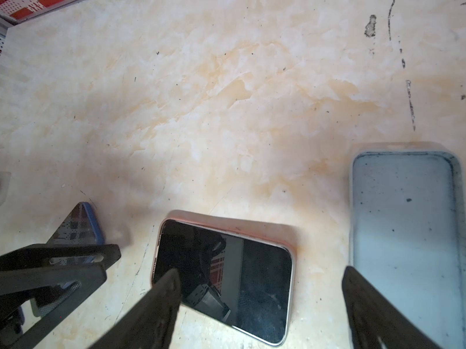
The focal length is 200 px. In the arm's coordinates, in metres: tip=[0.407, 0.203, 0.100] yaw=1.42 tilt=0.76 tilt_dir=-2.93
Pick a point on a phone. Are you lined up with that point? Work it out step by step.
Phone: at (236, 270)
Going straight down, the gripper lands at: (285, 254)
Gap right in the picture ≈ -0.047 m
Gap up in the picture ≈ -0.016 m
Picture right, in the arm's axes = (cos(yaw), sin(yaw)) = (cos(1.42), sin(1.42)) = (0.150, 0.989)
Picture up, in the arm's axes = (-sin(yaw), cos(yaw)) = (-0.989, 0.150)
Move = gap right · picture right + gap up · picture up = -0.047 · (0.150, 0.989) + (-0.016) · (-0.989, 0.150) = (0.009, -0.049) m
New position = tip + move = (0.407, 0.203) + (0.009, -0.049) = (0.416, 0.154) m
Distance to move = √(0.009² + (-0.049)²) = 0.050 m
Lined up (within 0.02 m)? 0.050 ≥ 0.02, so no
